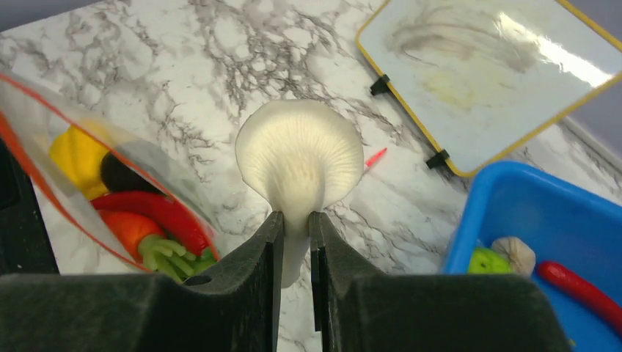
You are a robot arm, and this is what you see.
### Say the depth of the bag at pixel (108, 180). I need it in cm.
The z-distance from the camera to the bag at pixel (108, 180) is 32.5 cm.

### Work out how far the point at (592, 80) is from the bin at pixel (528, 205). I need it in cm.
The Euclidean distance from the point at (592, 80) to the bin at pixel (528, 205) measures 15.5 cm.

### Find the depth of the board at pixel (484, 67). I need it in cm.
The camera sees the board at pixel (484, 67) at a depth of 40.7 cm.

### Report the depth value at the bin at pixel (528, 205). I need it in cm.
By my estimate, the bin at pixel (528, 205) is 32.8 cm from the camera.

### From where the camera is, is the pen at pixel (375, 158) the more distant one compared to the mushroom at pixel (299, 158)?
Yes

